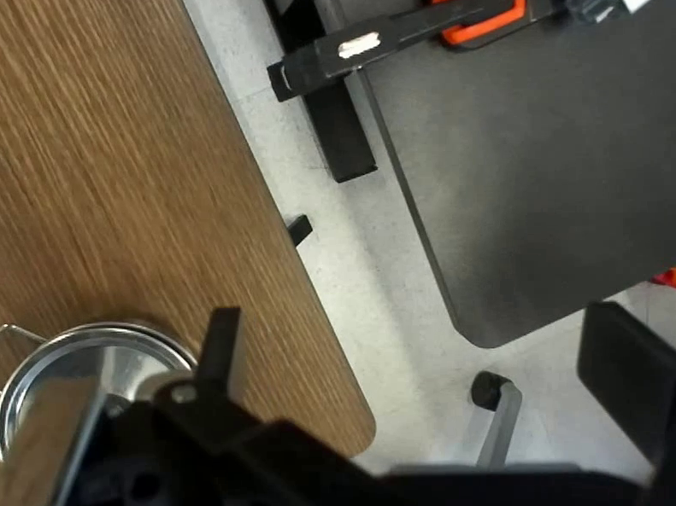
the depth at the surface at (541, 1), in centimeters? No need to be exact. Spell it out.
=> thirty-two centimetres
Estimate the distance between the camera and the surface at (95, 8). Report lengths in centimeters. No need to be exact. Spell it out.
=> twenty-nine centimetres
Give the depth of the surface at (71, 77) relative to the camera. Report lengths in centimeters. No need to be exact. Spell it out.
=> twenty-nine centimetres
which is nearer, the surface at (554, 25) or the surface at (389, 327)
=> the surface at (554, 25)
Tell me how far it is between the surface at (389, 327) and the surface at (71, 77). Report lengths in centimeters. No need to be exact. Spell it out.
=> eighty-four centimetres
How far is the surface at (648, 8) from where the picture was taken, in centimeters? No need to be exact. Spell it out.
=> thirty-three centimetres
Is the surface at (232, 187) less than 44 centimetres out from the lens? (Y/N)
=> Y
